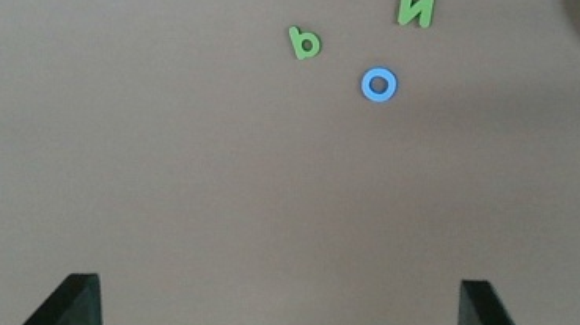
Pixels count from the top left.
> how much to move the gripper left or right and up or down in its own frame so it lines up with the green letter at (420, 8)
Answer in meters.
right: 0.105 m, up: 0.092 m
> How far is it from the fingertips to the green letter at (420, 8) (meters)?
approx. 0.444 m
